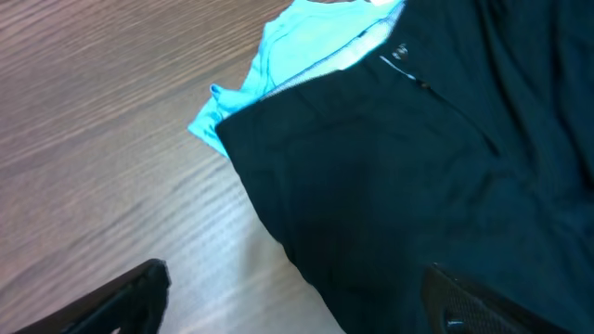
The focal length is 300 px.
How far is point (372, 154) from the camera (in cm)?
30.0
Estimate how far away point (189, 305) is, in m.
0.280
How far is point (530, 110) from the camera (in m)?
0.314
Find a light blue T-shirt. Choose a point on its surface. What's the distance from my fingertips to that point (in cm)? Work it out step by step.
Where the fingertips would meet: at (293, 276), depth ≈ 9.5 cm
Light blue T-shirt: at (297, 46), depth ≈ 31.5 cm
Forward = object depth − fingertip depth = 31.5 − 9.5 = 22.0 cm
Right of the fingertips ≈ 0.4 cm
Down from the fingertips ≈ -16.0 cm
Straight-line distance = √(forward² + right² + down²) = √(22.0² + 0.4² + (-16.0)²) = 27.2 cm
